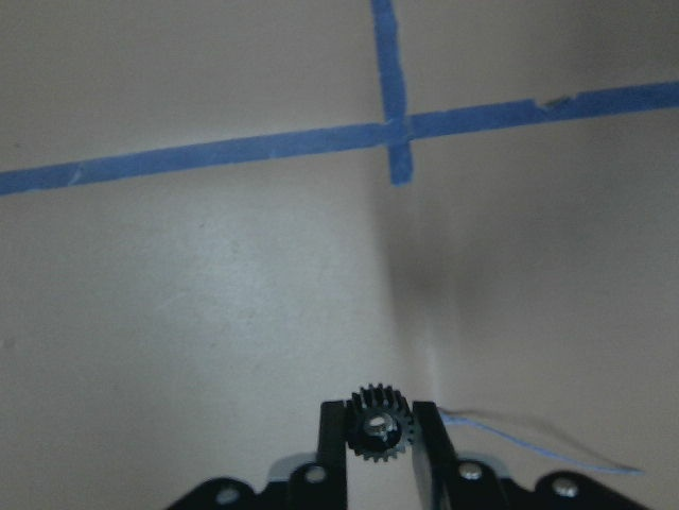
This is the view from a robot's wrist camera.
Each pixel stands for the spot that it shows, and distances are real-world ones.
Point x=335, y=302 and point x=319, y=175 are 5.5 cm apart.
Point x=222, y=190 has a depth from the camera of 21.1 cm.
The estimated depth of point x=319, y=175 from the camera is 20.7 cm.
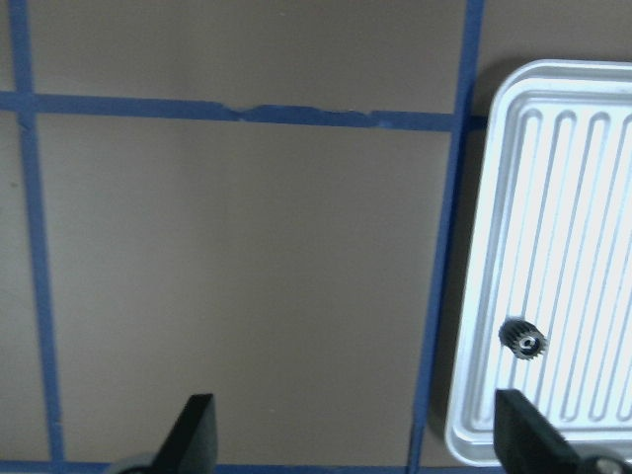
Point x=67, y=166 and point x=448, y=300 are 24.3 cm apart.
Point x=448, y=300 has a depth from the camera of 29.6 cm.
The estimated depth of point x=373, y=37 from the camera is 25.0 cm.
